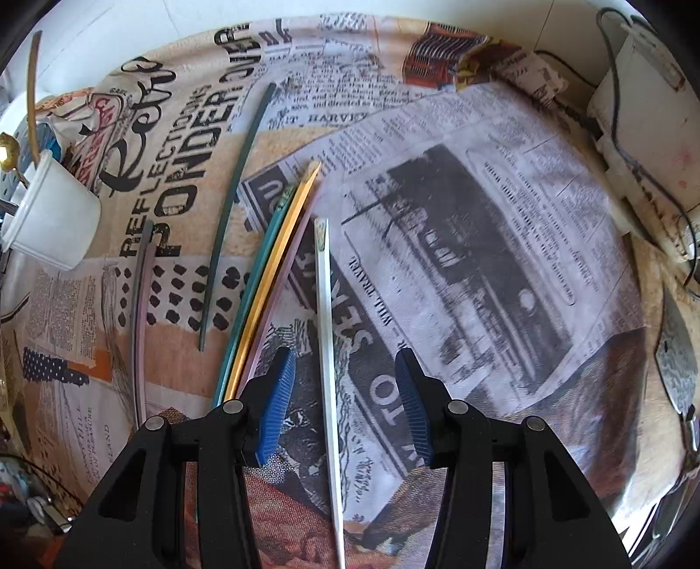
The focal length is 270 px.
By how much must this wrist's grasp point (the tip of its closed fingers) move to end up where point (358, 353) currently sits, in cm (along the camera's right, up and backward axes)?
(0.7, 0.3, -0.7)

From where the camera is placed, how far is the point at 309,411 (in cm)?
13.0

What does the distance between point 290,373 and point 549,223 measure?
0.642 feet

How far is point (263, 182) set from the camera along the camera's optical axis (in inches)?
6.53

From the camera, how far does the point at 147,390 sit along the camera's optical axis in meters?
0.13

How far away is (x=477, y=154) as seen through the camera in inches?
6.51

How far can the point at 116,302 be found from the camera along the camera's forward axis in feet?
0.49

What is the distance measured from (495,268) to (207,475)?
16.8 centimetres

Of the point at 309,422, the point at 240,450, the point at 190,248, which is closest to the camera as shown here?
the point at 240,450

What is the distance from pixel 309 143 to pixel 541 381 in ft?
0.73

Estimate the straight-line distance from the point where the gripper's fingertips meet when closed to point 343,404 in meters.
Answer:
0.02

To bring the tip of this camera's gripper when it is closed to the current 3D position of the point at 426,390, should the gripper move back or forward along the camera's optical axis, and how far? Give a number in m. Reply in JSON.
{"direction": "back", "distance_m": 0.043}

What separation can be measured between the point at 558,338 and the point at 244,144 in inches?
10.30

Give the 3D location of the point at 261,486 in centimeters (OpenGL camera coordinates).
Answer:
(-4.5, -11.1, -11.8)

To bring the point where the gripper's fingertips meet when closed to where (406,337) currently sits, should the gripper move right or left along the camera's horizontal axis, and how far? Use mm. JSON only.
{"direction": "right", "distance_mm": 33}

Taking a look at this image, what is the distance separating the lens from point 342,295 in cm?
14.4

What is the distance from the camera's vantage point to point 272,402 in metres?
0.08

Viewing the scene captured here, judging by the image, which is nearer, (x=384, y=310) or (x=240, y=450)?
(x=240, y=450)

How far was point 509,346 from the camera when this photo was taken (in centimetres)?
13.3

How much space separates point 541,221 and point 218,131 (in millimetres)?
263

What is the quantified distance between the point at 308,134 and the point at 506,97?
215 millimetres

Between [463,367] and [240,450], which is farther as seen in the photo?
[463,367]

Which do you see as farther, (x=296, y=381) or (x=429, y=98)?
(x=429, y=98)

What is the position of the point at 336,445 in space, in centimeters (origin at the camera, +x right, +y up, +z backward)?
(-0.3, -8.0, -12.3)

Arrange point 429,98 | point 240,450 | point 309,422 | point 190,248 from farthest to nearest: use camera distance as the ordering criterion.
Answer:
1. point 429,98
2. point 190,248
3. point 309,422
4. point 240,450

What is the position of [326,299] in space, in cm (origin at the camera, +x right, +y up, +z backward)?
(-0.8, -0.5, -14.1)

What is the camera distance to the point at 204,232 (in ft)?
0.52
